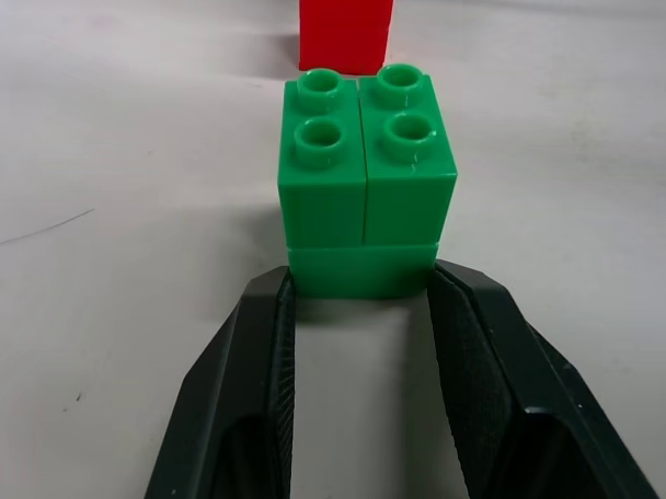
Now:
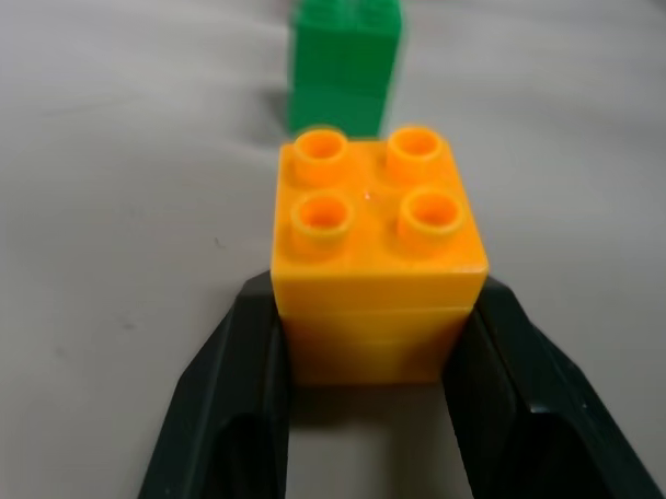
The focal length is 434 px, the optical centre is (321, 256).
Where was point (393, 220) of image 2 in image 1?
moved
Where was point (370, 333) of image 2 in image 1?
moved
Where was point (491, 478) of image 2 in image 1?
on the gripper
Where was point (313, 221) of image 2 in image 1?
moved
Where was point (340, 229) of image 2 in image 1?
moved
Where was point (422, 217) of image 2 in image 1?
moved
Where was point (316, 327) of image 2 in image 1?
moved
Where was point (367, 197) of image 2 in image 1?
moved
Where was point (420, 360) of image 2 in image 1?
moved
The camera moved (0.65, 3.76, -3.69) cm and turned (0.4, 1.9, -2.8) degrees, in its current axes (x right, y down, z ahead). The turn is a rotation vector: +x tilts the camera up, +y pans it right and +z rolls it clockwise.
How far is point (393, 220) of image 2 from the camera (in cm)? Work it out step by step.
Same point in image 1: it moved, so can't triangulate
Estimated depth ≈ 7.2 cm
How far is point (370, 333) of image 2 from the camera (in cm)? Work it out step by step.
Same point in image 1: it moved, so can't triangulate
Estimated depth ≈ 7.6 cm
